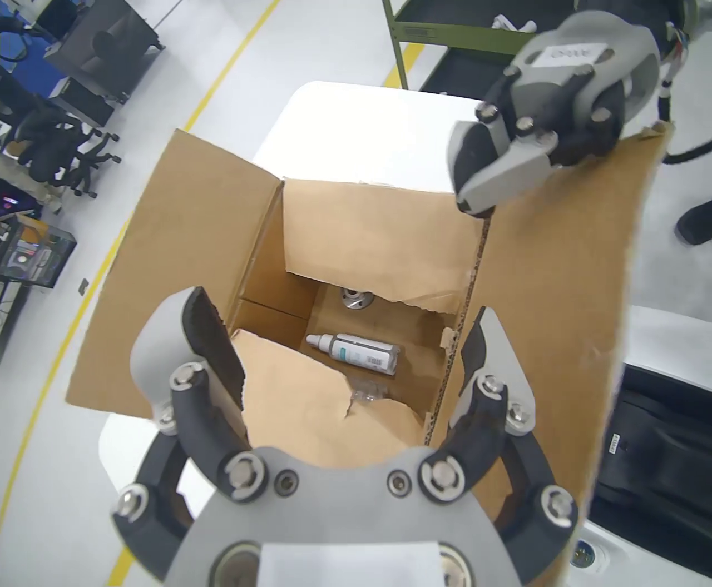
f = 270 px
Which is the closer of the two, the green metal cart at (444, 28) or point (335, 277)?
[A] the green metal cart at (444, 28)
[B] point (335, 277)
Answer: [B]
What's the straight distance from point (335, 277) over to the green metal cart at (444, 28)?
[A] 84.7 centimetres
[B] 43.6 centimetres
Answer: [A]
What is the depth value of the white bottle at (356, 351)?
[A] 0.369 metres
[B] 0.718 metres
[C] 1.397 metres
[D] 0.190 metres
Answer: [A]
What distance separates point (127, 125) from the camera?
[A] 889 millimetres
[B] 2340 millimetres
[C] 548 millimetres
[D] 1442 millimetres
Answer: [B]
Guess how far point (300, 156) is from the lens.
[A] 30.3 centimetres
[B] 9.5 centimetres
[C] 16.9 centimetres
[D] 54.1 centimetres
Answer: [D]
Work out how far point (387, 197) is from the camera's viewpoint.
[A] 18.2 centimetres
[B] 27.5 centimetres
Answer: [B]
